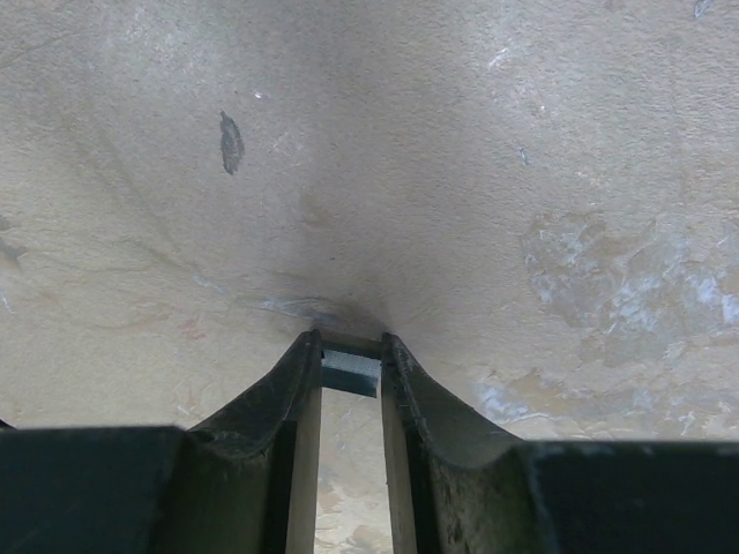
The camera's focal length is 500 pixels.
I want to know how far the spot at pixel (222, 384) is from the camera. Measure in cm. -> 16.3
For this image, determine the depth of the spot at pixel (335, 441). Measure in cm. -> 17.3
which of the spot at pixel (45, 39) and the spot at pixel (616, 287) does the camera see from farther away -> spot at pixel (616, 287)
How far away from the viewer does the spot at pixel (158, 287) sit? Measure in cm. -> 14.6
depth from camera for the spot at pixel (581, 222)
Measure in cm. -> 13.0
The spot at pixel (158, 287) from the spot at pixel (581, 222), distance? Measure in cm. -> 11.9
